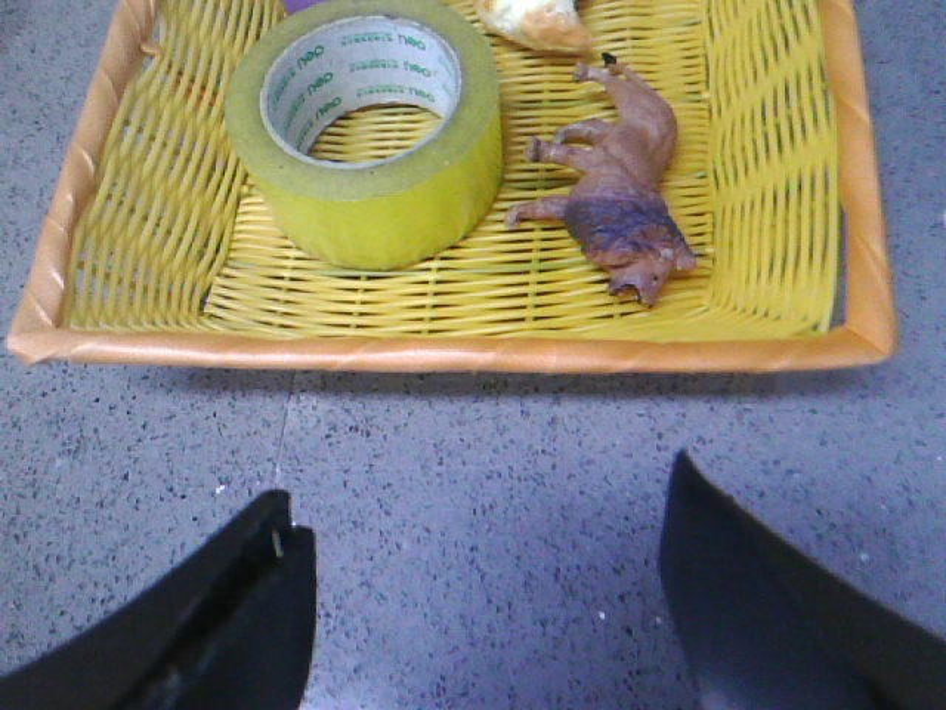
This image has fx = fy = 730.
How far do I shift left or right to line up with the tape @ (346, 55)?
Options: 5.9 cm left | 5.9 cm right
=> 5.9 cm left
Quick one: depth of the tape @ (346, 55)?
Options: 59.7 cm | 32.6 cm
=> 32.6 cm
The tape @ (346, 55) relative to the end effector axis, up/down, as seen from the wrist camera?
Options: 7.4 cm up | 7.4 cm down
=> 7.4 cm up
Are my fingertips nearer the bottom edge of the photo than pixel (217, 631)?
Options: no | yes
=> no
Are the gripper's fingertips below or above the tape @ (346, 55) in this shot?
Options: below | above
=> below
